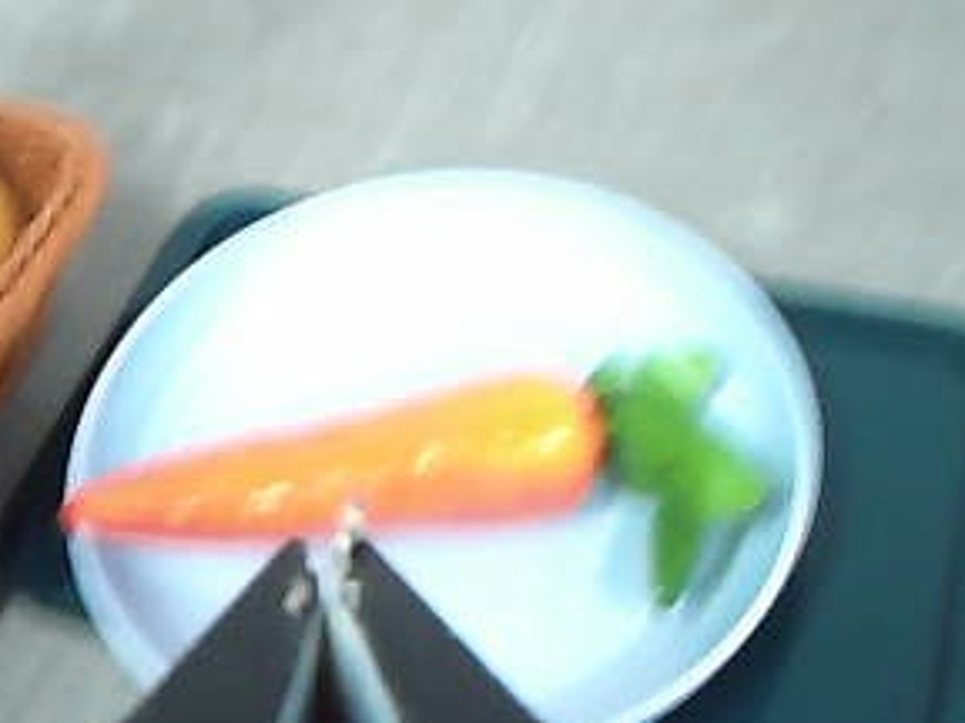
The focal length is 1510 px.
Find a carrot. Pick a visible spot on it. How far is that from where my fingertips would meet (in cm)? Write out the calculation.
Where the fingertips would meet: at (336, 649), depth ≈ 12.3 cm
Carrot: at (494, 450), depth ≈ 38.5 cm
Forward = object depth − fingertip depth = 38.5 − 12.3 = 26.2 cm
Right of the fingertips ≈ 4.2 cm
Down from the fingertips ≈ 1.2 cm
Straight-line distance = √(forward² + right² + down²) = √(26.2² + 4.2² + 1.2²) = 26.6 cm
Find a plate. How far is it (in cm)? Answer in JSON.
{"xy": [390, 289], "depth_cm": 46.7}
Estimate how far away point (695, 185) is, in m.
0.50
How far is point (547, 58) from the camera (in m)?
0.55
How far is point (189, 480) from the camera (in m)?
0.39
